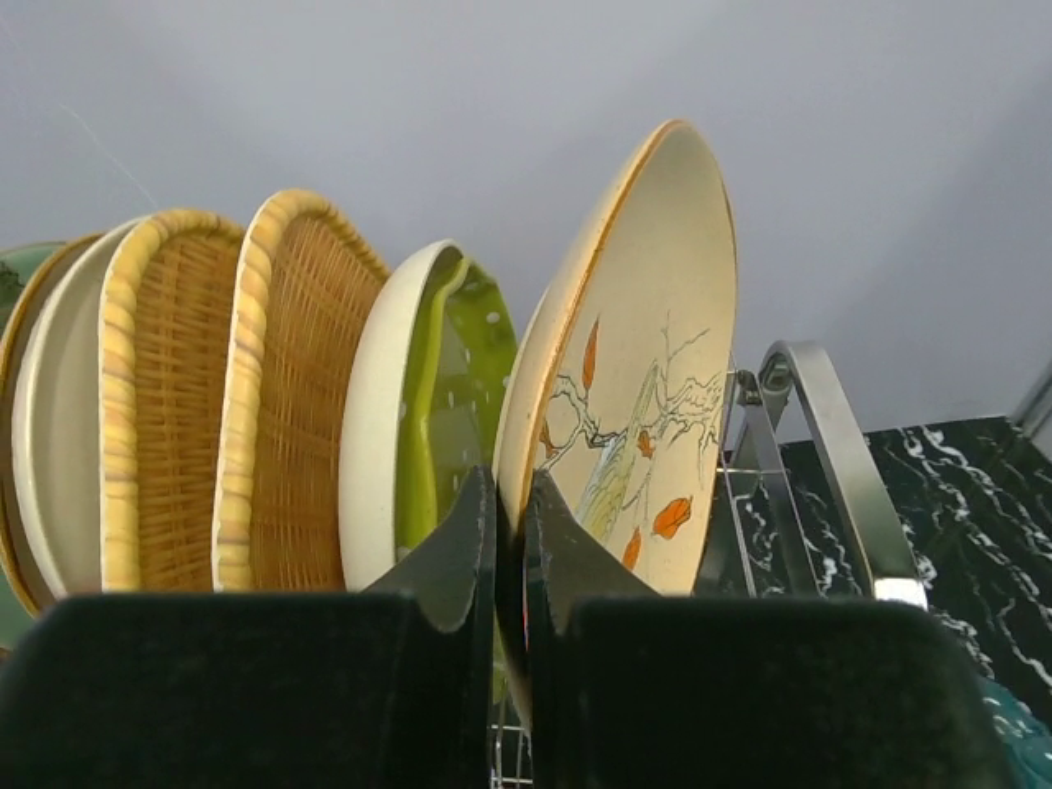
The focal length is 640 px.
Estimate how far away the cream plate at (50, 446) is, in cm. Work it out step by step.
Physical size: about 11.6 cm
Edge pixels: (45, 583), (88, 249)
Apparent size = sqrt((88 - 45)^2 + (583 - 249)^2) = 337 px
Depth = focal length * physical size / apparent size = 640 * 11.6 / 337 = 22.0 cm
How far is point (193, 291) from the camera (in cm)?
25.1
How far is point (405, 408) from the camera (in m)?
0.21
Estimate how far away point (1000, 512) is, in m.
0.76
